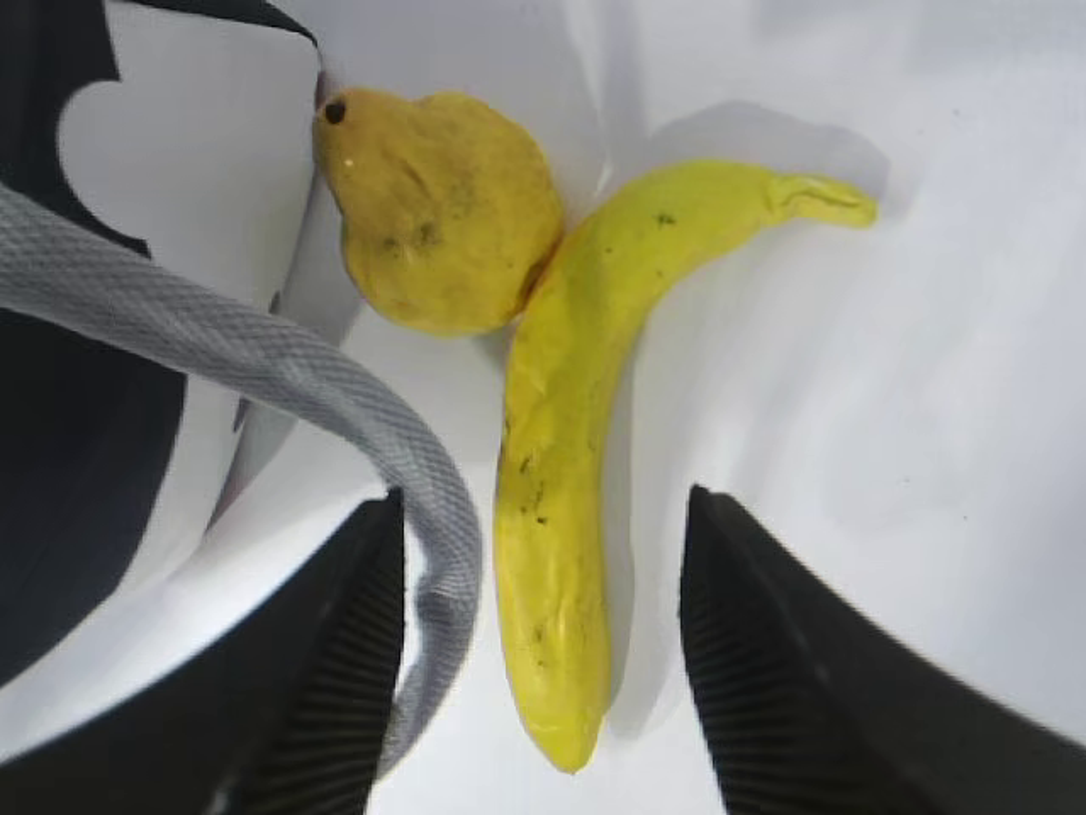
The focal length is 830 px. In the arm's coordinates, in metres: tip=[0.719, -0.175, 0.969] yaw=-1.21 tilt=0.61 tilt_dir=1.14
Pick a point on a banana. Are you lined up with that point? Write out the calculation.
Banana: at (569, 477)
Going straight down, the gripper lands at: (744, 455)
Offset right in the picture ≈ -0.042 m
Offset up in the picture ≈ -0.004 m
Picture right, in the arm's axes = (cos(yaw), sin(yaw)) = (cos(-1.21), sin(-1.21)) = (0.353, -0.936)
Picture up, in the arm's axes = (-sin(yaw), cos(yaw)) = (0.936, 0.353)
Move = offset right × picture right + offset up × picture up = -0.042 × (0.353, -0.936) + (-0.004) × (0.936, 0.353) = (-0.019, 0.038) m
Target = tip + move = (0.719, -0.175) + (-0.019, 0.038) = (0.700, -0.137) m
Distance to move = √((-0.019)² + 0.038²) = 0.042 m
Lined up (within 0.02 m)? 0.042 ≥ 0.02, so no
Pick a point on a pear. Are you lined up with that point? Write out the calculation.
Pear: at (445, 211)
Going straight down, the gripper lands at: (744, 455)
Offset right in the picture ≈ -0.069 m
Offset up in the picture ≈ 0.070 m
Picture right, in the arm's axes = (cos(yaw), sin(yaw)) = (cos(-1.21), sin(-1.21)) = (0.353, -0.936)
Picture up, in the arm's axes = (-sin(yaw), cos(yaw)) = (0.936, 0.353)
Move = offset right × picture right + offset up × picture up = -0.069 × (0.353, -0.936) + 0.070 × (0.936, 0.353) = (0.041, 0.089) m
Target = tip + move = (0.719, -0.175) + (0.041, 0.089) = (0.760, -0.086) m
Distance to move = √(0.041² + 0.089²) = 0.098 m
Lined up (within 0.02 m)? 0.098 ≥ 0.02, so no
